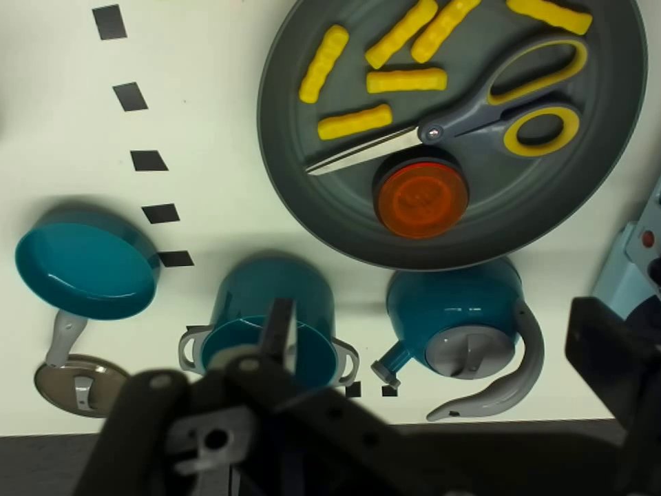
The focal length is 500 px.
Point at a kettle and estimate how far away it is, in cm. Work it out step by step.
Location: (458, 312)
Edge pixels: (387, 351), (540, 331)
Span in the image = √((540 - 387)² + (351 - 331)²) = 154 px
Real span ≈ 12.6 cm
Distance from the camera = focal length × real span / span in the image = 500 × 12.6 / 154 = 40.9 cm
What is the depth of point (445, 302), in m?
0.41
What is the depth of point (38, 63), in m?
0.34
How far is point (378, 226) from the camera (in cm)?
41.2
